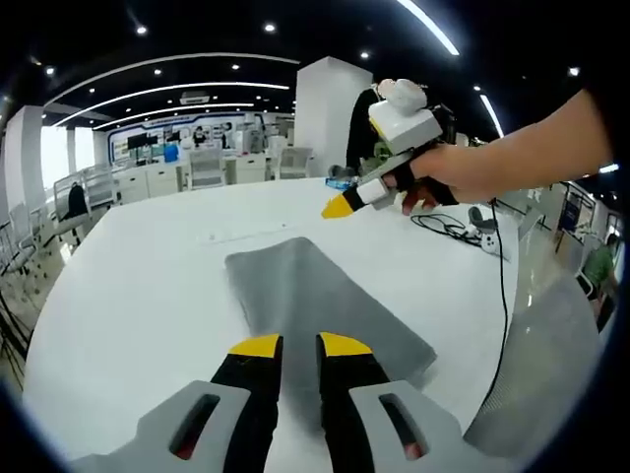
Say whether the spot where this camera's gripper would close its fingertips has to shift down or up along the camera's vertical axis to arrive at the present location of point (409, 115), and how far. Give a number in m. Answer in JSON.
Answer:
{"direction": "up", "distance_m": 0.181}

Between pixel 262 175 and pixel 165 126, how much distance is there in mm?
4675

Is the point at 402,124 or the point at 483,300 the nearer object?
the point at 402,124

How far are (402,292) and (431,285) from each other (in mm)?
83

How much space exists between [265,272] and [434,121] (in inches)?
14.18

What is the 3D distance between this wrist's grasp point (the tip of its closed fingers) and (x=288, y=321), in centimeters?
17.5

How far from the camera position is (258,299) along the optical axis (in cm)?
32.2

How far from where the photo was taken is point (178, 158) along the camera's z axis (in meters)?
2.784

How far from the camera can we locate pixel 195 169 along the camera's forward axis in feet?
7.694

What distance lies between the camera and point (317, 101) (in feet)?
9.781

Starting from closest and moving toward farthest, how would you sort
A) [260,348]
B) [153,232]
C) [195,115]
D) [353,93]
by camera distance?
[260,348] < [153,232] < [353,93] < [195,115]

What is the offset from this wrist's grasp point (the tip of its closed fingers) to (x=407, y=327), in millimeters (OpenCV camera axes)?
(131, 63, 112)

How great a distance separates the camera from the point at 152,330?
0.733ft

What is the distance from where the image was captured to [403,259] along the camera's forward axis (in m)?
0.466

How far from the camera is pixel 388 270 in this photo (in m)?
0.421

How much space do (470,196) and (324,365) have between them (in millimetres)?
230

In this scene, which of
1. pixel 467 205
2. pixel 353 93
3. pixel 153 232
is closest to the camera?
pixel 153 232

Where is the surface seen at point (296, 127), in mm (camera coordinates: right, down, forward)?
(-226, -2128, 3541)

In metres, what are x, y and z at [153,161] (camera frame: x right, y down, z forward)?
(-4.247, -2.168, 4.236)

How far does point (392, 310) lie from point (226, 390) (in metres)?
0.314

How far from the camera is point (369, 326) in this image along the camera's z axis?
0.833 feet

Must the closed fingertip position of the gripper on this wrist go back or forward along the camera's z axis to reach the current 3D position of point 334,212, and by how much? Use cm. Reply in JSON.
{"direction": "forward", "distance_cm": 13.9}

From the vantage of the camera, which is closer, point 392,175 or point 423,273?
point 392,175

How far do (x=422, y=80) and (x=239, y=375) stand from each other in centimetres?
495.2

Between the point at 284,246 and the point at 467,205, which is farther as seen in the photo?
the point at 467,205

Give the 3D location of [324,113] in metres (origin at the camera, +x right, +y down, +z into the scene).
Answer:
(0.250, -2.033, 2.917)

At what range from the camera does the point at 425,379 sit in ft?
0.635
